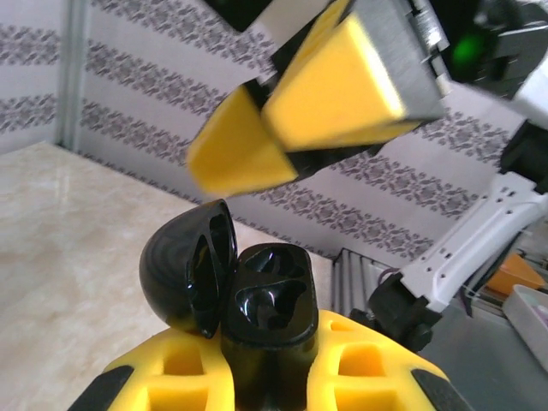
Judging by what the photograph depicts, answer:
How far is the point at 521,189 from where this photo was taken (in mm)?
397

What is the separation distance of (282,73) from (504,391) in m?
0.678

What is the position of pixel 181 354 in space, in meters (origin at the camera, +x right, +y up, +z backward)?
(-0.018, -0.031, -0.070)

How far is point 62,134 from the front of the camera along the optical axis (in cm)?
80.5

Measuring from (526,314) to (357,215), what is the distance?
42.2 centimetres

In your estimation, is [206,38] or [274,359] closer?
[274,359]

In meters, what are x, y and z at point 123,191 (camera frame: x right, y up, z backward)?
(-0.301, 0.035, -0.700)

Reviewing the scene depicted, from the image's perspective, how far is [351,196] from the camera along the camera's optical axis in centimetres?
75.6

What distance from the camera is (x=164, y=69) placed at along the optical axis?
0.723 meters

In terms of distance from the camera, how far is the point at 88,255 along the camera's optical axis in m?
0.515

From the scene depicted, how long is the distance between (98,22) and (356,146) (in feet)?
2.501

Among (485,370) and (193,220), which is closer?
(193,220)

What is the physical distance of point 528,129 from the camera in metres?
0.406

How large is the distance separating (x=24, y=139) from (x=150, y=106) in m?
0.275

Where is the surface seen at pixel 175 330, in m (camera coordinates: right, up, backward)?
(-0.021, -0.027, -0.076)

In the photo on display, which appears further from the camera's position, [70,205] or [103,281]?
[70,205]

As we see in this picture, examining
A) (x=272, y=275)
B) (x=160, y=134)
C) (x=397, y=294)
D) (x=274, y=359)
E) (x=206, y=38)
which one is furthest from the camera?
(x=160, y=134)

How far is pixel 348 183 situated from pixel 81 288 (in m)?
0.544

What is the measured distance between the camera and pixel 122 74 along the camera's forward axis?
0.745m

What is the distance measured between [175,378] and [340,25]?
99 millimetres

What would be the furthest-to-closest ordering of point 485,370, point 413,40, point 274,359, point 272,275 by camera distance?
point 485,370 > point 413,40 > point 272,275 > point 274,359

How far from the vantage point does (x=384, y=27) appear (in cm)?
10.6

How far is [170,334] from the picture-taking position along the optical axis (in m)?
0.074
